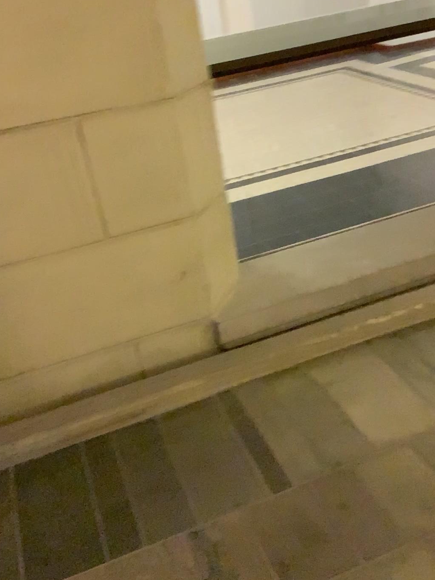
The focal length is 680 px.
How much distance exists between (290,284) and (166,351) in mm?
529

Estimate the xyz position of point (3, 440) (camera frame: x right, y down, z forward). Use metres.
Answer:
(-0.60, 0.42, 1.97)

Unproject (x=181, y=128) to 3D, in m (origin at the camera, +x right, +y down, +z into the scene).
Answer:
(-0.11, -0.51, 2.13)

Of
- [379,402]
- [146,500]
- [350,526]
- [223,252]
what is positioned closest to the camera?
[350,526]

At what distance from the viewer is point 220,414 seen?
2.18 m

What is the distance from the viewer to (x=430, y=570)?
156cm

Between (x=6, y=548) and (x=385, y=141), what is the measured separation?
3.38 metres

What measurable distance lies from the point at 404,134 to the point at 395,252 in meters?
1.97

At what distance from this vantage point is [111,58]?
6.49 feet

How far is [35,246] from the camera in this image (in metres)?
2.15

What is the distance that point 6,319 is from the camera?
7.31ft

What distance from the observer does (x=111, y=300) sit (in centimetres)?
232

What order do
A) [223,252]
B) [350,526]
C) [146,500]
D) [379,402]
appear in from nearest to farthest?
[350,526] < [146,500] < [379,402] < [223,252]

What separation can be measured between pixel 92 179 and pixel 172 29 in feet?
1.69

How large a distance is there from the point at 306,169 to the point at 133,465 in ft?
8.04

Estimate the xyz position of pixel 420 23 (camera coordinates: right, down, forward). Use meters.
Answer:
(0.86, -1.13, 2.79)

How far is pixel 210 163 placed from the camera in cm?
223

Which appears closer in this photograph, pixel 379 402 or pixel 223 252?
pixel 379 402

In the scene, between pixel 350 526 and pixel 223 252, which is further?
pixel 223 252

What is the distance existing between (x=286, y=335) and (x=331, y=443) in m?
0.53

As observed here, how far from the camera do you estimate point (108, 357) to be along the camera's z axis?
94.8 inches

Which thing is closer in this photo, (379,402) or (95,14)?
(95,14)

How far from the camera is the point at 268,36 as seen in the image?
280 centimetres
